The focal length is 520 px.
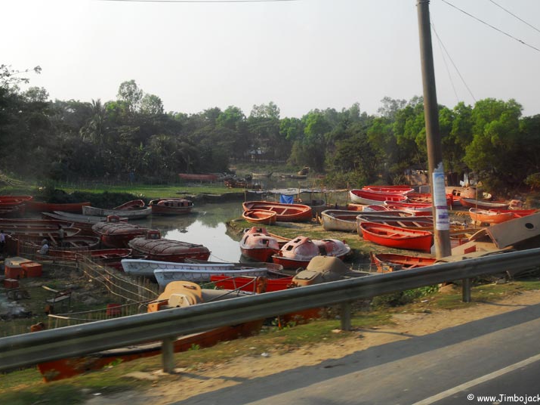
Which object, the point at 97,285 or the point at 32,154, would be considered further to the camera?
the point at 32,154

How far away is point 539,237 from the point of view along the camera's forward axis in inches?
524

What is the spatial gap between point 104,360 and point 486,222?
3376 cm

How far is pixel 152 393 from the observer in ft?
17.1

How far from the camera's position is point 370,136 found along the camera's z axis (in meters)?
73.1

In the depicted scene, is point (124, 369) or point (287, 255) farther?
point (287, 255)

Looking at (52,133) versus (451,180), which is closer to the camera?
(52,133)

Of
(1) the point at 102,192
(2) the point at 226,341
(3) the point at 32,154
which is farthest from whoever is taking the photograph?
(1) the point at 102,192

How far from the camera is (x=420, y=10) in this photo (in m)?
11.9

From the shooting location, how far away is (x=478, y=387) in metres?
5.27

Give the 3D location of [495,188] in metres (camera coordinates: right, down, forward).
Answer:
(22.58, -1.40, 52.17)

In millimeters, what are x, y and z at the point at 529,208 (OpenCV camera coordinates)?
(22943, 504, 46272)

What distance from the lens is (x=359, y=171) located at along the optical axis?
77632 millimetres

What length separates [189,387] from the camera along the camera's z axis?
5.36 m

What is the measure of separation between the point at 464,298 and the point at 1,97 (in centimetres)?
3184

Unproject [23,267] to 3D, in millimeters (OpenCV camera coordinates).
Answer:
(-10971, 2869, 22787)

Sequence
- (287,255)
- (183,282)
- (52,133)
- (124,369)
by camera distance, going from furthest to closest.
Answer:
(52,133), (287,255), (183,282), (124,369)

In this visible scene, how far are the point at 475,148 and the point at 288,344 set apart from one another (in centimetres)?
4826

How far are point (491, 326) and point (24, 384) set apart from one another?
6370mm

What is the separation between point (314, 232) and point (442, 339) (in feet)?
101

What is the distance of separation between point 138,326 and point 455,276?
5.41 metres

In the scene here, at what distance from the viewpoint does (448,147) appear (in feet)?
193

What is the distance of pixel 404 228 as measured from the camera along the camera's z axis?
3106cm
